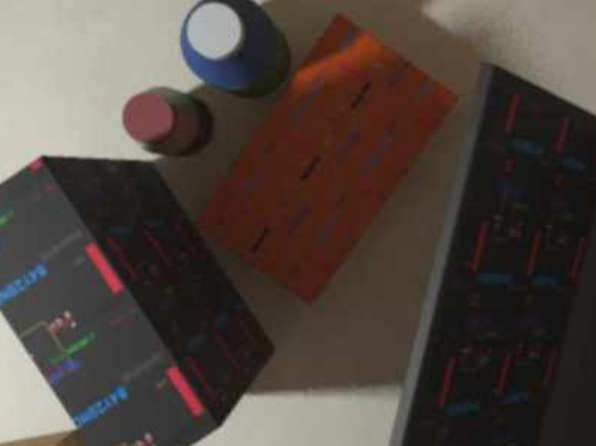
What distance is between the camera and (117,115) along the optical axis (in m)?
0.681

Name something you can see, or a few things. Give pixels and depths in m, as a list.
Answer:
- bottle (169, 123): 0.570 m

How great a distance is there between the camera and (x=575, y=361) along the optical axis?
2.113ft

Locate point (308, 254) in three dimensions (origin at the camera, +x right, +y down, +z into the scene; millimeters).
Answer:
(7, 20, 634)

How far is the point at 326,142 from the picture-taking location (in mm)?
629

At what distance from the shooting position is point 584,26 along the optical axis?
0.644m

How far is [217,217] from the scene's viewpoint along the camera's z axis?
639mm

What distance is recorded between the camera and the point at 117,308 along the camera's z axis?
0.475 m

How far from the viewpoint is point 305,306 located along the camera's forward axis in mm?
674

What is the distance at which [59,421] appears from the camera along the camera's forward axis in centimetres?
69.7
